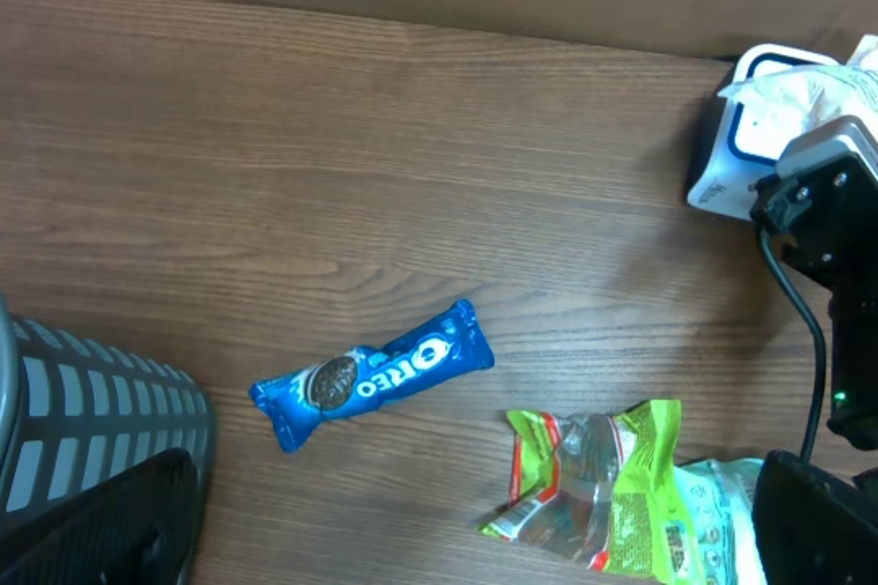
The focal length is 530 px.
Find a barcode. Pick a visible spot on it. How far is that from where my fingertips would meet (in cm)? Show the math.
Where the fingertips would meet: pixel (462, 481), depth ≈ 9.5 cm
Barcode: pixel (508, 525), depth ≈ 39.5 cm
Forward = object depth − fingertip depth = 39.5 − 9.5 = 30.0 cm
Right of the fingertips ≈ 3.1 cm
Down from the fingertips ≈ 14.0 cm
Distance = √(forward² + right² + down²) = √(30.0² + 3.1² + 14.0²) = 33.3 cm
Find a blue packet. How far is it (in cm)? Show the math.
Pixel: (371, 376)
Opposite edges: (270, 418), (480, 329)
Apparent size = √((480 − 270)² + (418 − 329)²) = 228 px
Physical size ≈ 18.2 cm
Depth = focal length × physical size / apparent size = 530 × 18.2 / 228 = 42.3 cm
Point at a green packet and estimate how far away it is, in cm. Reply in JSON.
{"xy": [638, 517], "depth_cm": 40.4}
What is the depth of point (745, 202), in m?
0.456
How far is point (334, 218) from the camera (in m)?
0.485
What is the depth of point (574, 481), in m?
0.394
